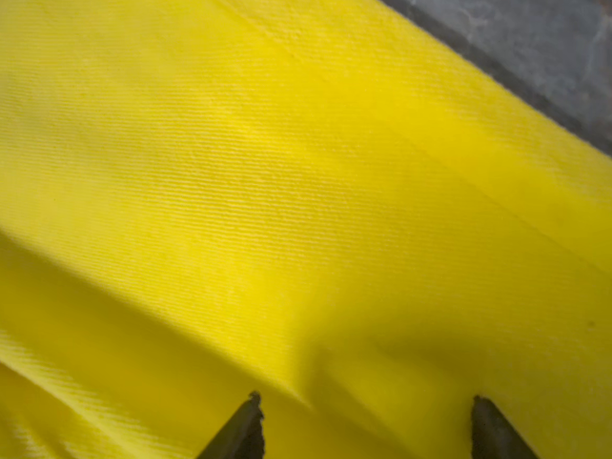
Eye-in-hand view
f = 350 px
Depth to pixel 22,285, please. Roughly is fine.
Answer: Roughly 13 cm from the viewpoint.
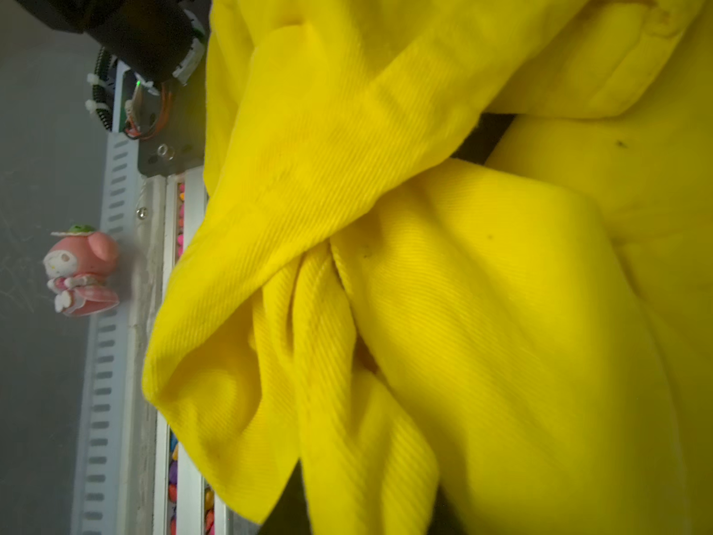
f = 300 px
Depth to pixel 551,226, please. Roughly is fine.
Answer: Roughly 9 cm from the viewpoint.
